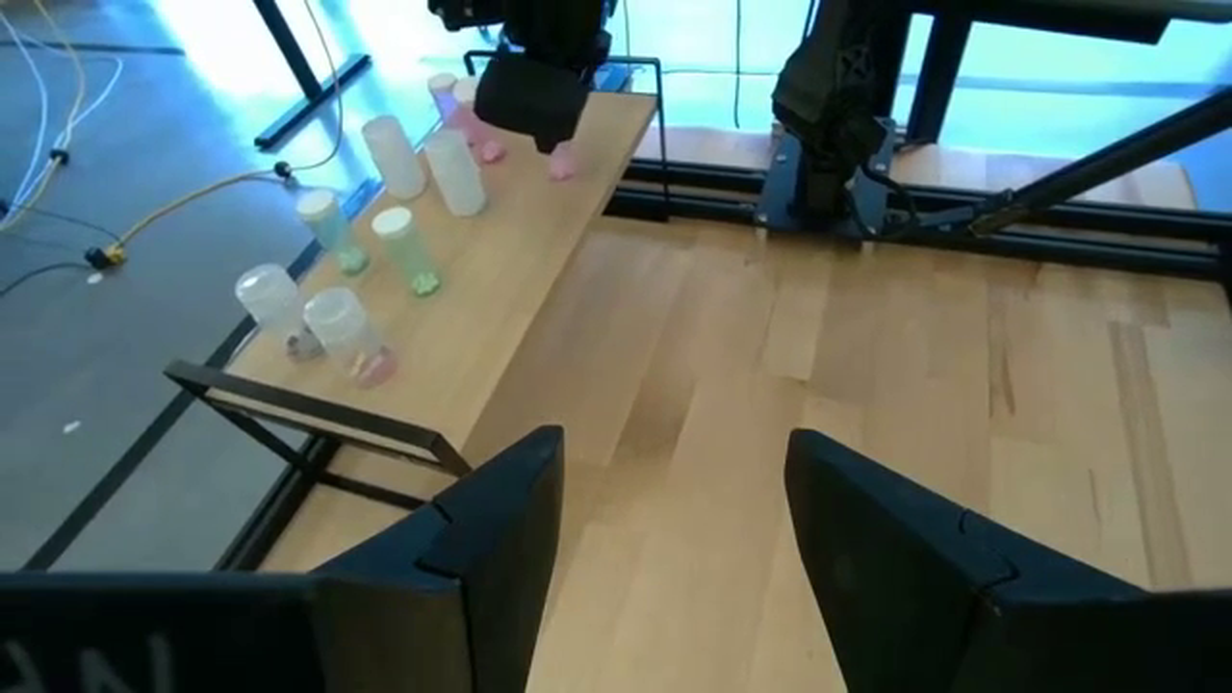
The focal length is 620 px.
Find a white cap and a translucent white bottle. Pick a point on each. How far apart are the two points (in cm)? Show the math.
White cap: pixel (395, 220), depth ≈ 41.0 cm
Translucent white bottle: pixel (335, 316), depth ≈ 36.5 cm
Difference in the image plane ≈ 6.9 cm
Depth difference = 41.0 − 36.5 = 4.5 cm
Distance = √(difference in the image plane² + depth difference²) = √(6.9² + 4.5²) = 8.2 cm
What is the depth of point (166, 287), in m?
2.156
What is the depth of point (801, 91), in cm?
54.7
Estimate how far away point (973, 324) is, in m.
0.551
